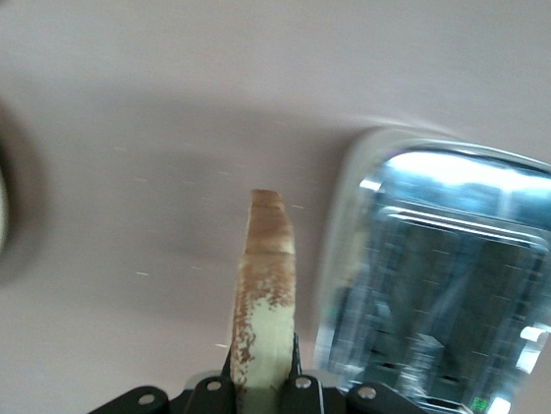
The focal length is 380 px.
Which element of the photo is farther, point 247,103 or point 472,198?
point 247,103

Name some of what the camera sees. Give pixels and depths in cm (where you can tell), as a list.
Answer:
- toaster (455, 282)
- toast (264, 301): 12.0 cm

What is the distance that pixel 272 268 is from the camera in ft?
0.42

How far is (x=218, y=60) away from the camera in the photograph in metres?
0.42

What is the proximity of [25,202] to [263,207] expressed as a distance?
0.45 m

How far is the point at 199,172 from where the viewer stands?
45.1 centimetres

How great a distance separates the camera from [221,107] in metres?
0.43

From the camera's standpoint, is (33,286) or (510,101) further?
(33,286)

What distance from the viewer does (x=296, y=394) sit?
0.360 ft

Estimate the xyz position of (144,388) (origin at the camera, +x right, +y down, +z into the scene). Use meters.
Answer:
(-0.039, 0.054, 0.112)

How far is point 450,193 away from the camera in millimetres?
239

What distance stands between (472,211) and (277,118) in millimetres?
244

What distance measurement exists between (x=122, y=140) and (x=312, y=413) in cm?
42.6

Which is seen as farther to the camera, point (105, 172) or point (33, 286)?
point (33, 286)

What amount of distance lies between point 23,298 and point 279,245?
21.14 inches

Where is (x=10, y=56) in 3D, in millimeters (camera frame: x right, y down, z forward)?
(-303, -172, 447)

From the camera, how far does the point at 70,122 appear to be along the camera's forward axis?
45.8cm

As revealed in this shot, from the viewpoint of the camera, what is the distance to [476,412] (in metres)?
0.29
